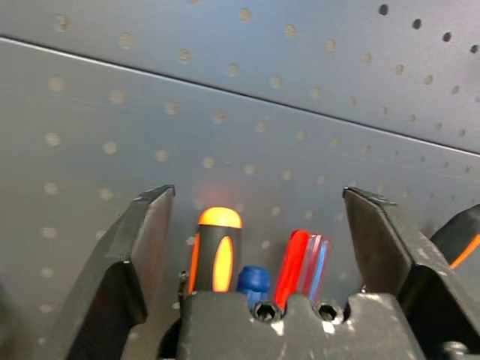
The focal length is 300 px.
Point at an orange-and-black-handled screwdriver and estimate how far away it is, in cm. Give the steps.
Position in the image: (214, 266)
Edges: (193, 248), (239, 254)
Span in the image = √((239 − 193)² + (254 − 248)²) = 46 px
True span ≈ 2.4 cm
Distance from the camera = focal length × true span / span in the image = 300 × 2.4 / 46 = 15.7 cm
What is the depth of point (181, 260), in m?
0.18
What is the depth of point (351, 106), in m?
0.17
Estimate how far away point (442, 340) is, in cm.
6.8
